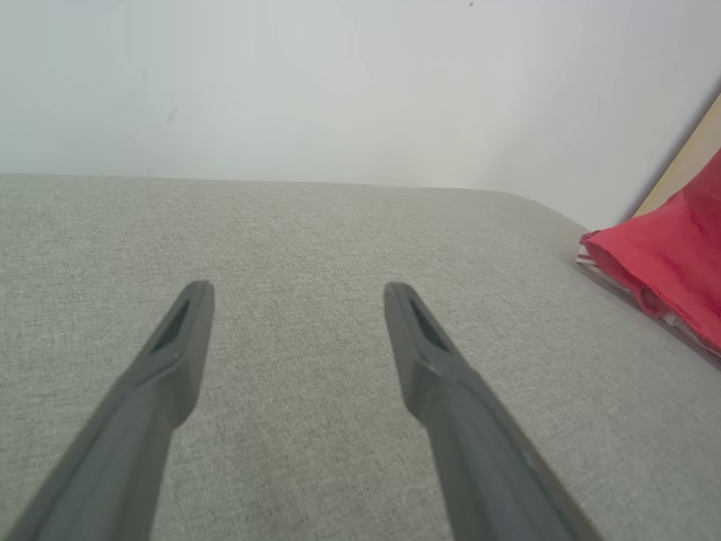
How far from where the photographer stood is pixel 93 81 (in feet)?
1.258

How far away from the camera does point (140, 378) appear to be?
0.071 metres

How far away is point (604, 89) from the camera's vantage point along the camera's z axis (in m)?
0.904

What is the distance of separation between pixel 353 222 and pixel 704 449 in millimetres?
254

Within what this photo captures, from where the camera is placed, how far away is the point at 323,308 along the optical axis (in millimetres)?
225

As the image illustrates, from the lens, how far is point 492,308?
0.298 metres

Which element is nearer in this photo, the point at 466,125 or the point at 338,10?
the point at 338,10

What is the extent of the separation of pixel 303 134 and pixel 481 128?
344 mm

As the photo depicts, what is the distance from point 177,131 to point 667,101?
1106mm

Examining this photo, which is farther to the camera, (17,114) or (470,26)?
(470,26)

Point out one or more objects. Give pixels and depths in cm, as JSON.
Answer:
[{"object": "pale wall", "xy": [248, 53], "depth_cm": 46.6}]

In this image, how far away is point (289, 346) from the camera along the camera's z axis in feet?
0.626

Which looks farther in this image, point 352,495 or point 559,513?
point 352,495

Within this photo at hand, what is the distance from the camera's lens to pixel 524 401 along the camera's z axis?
22.7 centimetres

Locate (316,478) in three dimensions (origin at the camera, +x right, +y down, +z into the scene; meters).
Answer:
(-0.015, 0.072, 0.144)

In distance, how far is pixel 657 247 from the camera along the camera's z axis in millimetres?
404

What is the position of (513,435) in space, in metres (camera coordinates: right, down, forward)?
(0.024, 0.027, 0.072)

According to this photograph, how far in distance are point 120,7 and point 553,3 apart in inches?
24.82
